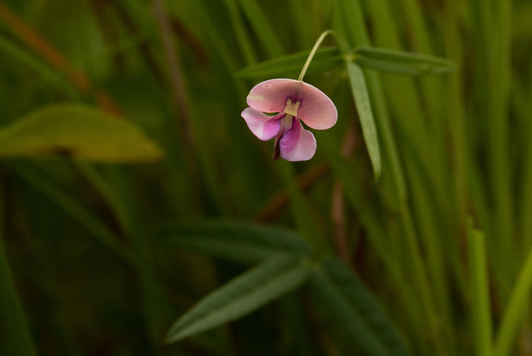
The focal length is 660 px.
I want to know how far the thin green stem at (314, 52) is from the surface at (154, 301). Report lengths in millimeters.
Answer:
123 mm
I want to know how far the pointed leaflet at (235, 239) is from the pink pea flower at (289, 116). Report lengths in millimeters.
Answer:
76 mm
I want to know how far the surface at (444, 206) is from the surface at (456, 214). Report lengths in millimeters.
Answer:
6 mm
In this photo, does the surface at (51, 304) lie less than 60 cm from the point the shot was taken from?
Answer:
yes
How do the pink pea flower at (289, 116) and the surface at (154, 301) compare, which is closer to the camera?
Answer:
the pink pea flower at (289, 116)
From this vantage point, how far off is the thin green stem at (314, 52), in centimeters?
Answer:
14.5 cm
